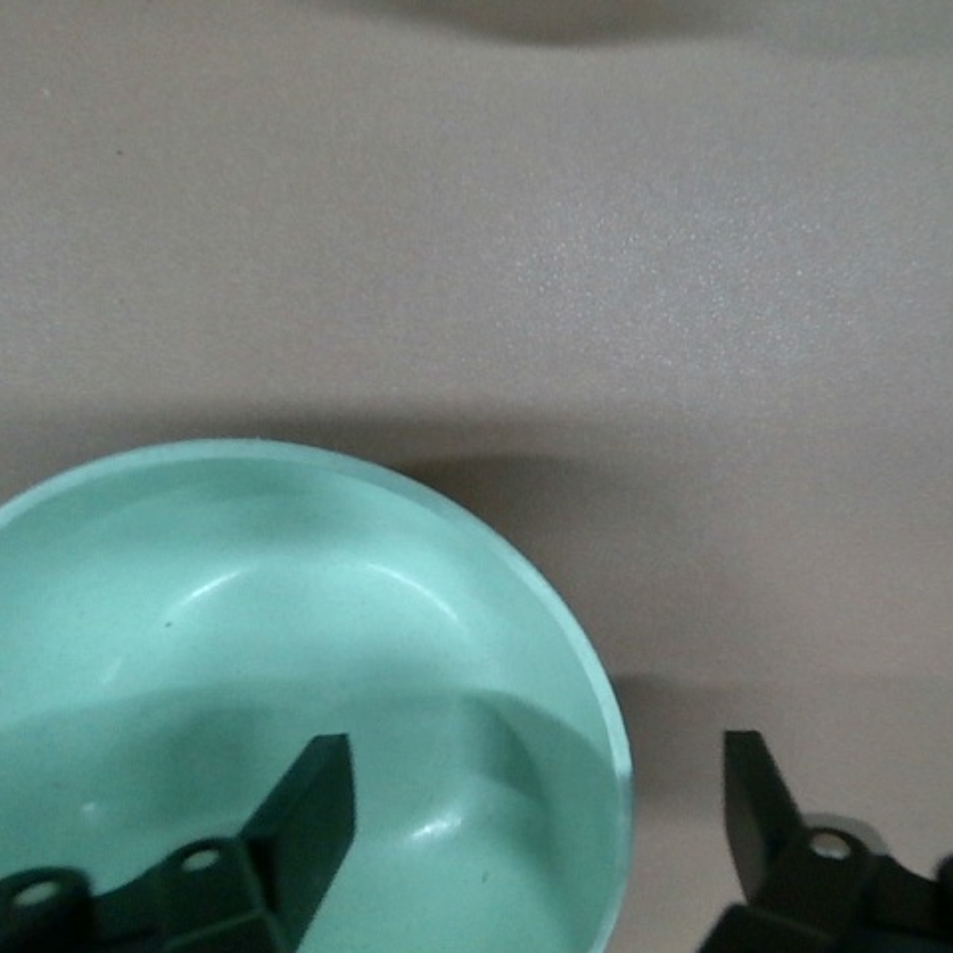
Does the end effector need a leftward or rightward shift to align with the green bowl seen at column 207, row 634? left
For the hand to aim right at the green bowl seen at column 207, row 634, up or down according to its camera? up
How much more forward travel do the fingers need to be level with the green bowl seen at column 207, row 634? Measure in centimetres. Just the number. 1.0
